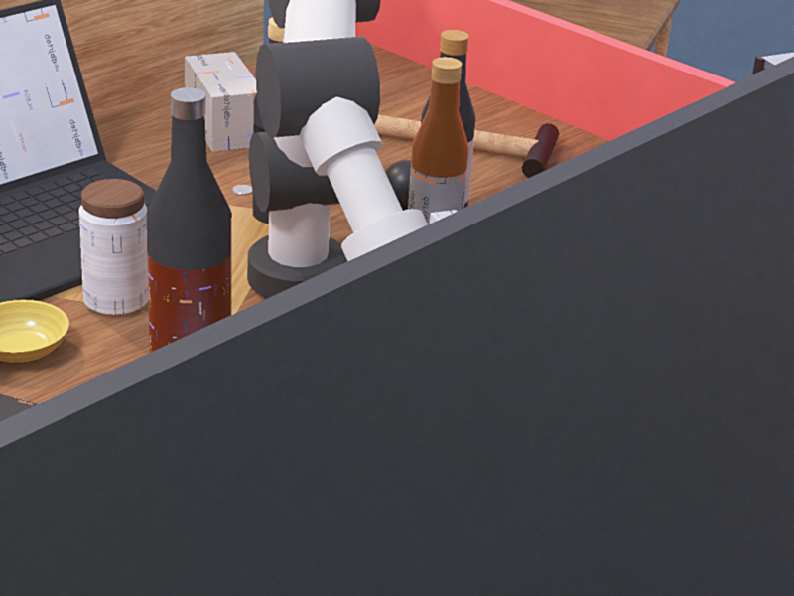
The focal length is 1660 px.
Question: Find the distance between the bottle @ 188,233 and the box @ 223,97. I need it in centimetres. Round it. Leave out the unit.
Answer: 57

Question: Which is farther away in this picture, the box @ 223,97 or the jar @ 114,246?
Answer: box

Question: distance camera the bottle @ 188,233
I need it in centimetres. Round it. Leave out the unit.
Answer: 144

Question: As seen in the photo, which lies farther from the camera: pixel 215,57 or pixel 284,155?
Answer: pixel 215,57

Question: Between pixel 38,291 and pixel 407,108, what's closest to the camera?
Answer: pixel 38,291

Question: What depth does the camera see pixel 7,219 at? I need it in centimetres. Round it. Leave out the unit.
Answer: 181

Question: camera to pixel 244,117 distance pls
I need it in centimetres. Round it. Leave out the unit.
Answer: 201

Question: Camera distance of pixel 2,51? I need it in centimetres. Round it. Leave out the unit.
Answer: 187

